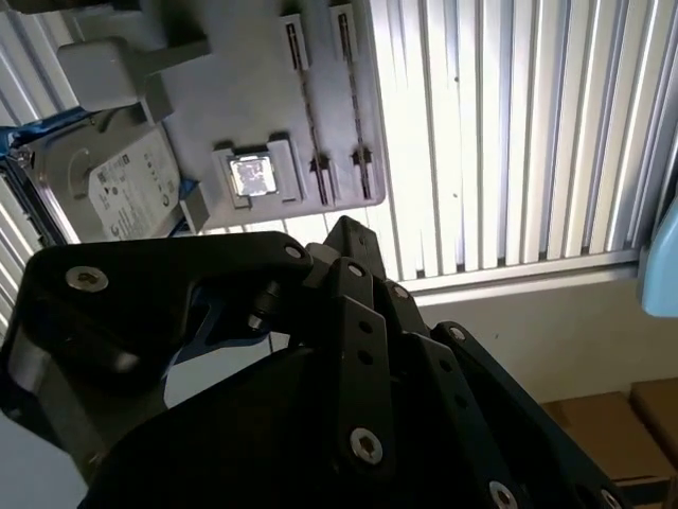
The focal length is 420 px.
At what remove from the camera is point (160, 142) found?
1.076ft

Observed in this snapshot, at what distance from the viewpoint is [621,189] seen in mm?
369

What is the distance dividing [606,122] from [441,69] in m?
0.146

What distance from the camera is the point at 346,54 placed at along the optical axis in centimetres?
29.9

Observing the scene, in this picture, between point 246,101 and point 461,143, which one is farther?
point 461,143

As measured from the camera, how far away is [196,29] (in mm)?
302

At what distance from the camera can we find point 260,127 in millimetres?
338

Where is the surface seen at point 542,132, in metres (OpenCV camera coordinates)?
(0.169, -0.101, 0.344)

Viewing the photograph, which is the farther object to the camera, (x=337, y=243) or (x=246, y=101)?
(x=246, y=101)

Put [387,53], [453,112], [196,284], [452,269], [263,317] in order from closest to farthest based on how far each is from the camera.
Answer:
[196,284] → [263,317] → [387,53] → [453,112] → [452,269]

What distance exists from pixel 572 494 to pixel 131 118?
0.321 m

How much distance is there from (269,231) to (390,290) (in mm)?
38

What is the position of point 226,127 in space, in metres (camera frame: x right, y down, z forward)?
(-0.091, -0.102, 0.338)

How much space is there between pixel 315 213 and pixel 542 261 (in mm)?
229

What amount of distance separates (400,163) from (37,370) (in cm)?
32.4

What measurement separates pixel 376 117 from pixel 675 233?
27.0cm

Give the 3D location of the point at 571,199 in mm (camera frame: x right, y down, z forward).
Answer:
(212, -49, 377)

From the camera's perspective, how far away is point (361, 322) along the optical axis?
9.4cm

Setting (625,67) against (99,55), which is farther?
(625,67)

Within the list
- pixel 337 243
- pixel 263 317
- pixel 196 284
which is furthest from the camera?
pixel 337 243

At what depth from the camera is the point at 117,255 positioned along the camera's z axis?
0.082 meters

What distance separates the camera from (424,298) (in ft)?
1.429

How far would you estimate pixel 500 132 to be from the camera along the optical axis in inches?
13.59
